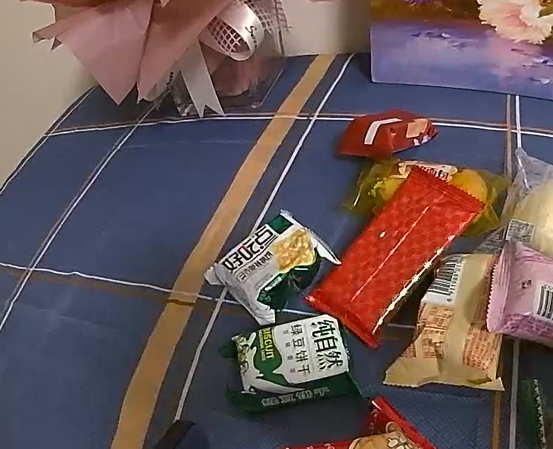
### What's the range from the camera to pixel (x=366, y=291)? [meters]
Close to 0.274 meters.

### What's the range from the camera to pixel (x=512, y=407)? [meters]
Close to 0.211 meters.

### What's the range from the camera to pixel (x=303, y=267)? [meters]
Close to 0.293 meters.

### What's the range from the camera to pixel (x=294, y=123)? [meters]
Close to 0.459 meters.

